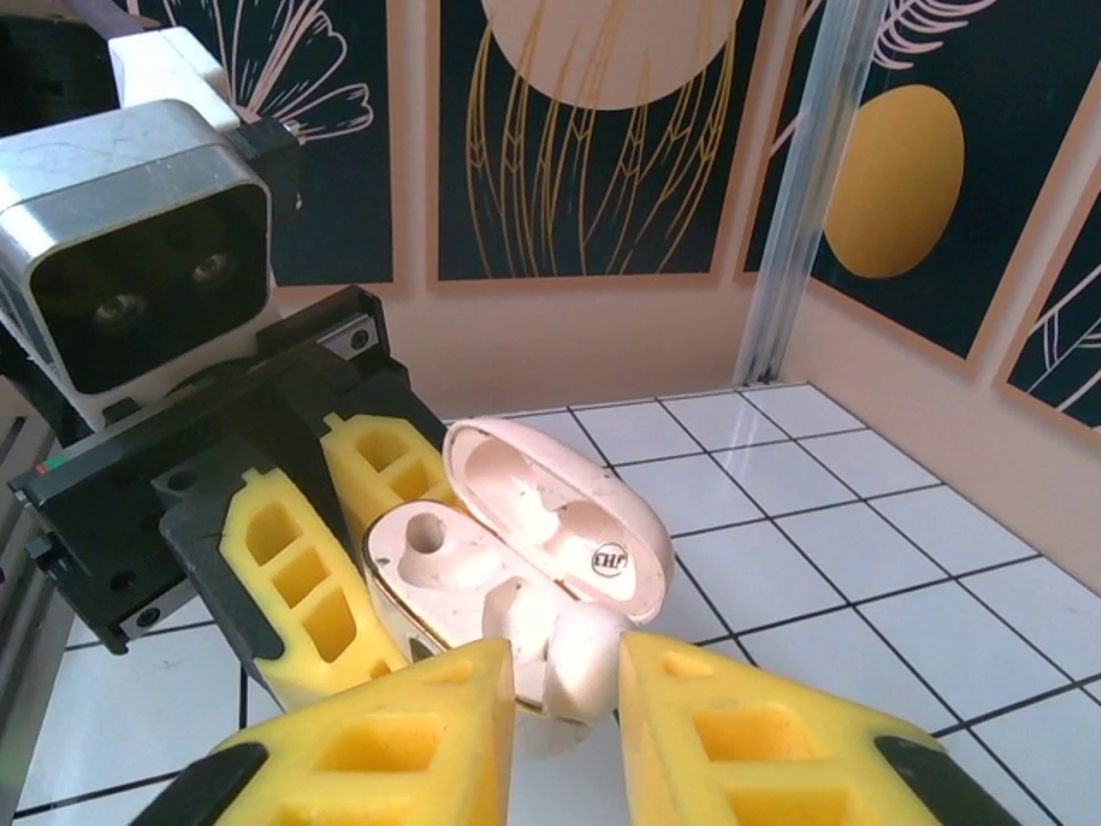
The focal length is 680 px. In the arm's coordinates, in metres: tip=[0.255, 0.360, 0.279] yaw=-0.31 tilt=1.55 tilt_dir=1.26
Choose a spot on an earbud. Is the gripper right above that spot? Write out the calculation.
Earbud: at (580, 661)
Where the gripper would land: (556, 724)
Gap right in the image ≈ 0.003 m
Gap up in the image ≈ 0.007 m
Image right, in the arm's axes = (cos(yaw), sin(yaw)) = (cos(-0.31), sin(-0.31)) = (0.952, -0.305)
Image up, in the arm's axes = (-sin(yaw), cos(yaw)) = (0.305, 0.952)
Move = gap right · image right + gap up · image up = 0.003 · (0.952, -0.305) + 0.007 · (0.305, 0.952) = (0.005, 0.006) m
New position = tip + move = (0.255, 0.360) + (0.005, 0.006) = (0.260, 0.366) m
Length of the move = √(0.005² + 0.006²) = 0.008 m
Lined up (within 0.02 m)? 0.008 < 0.02, so yes
